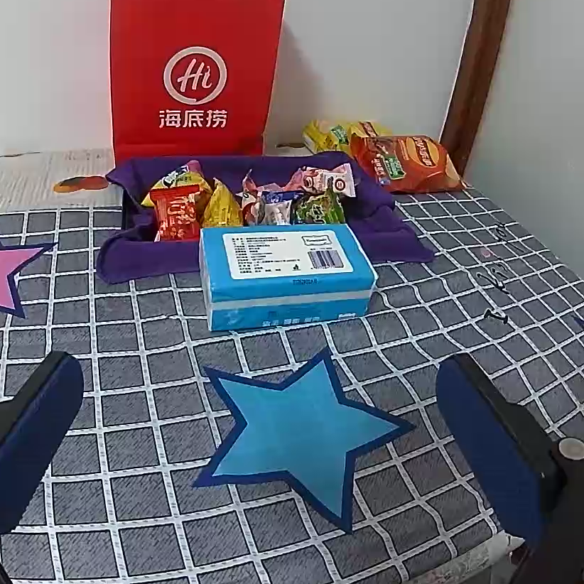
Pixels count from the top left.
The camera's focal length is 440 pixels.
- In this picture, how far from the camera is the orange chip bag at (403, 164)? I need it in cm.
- Around 64.7 centimetres
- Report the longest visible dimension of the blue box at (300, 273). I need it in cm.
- Around 15.9 centimetres
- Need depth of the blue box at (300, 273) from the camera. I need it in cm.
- Around 38.5 centimetres
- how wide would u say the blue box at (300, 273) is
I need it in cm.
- Around 9.7 centimetres
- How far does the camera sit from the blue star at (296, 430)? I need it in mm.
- Around 308 millimetres
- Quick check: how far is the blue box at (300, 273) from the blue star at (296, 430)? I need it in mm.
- Around 138 millimetres
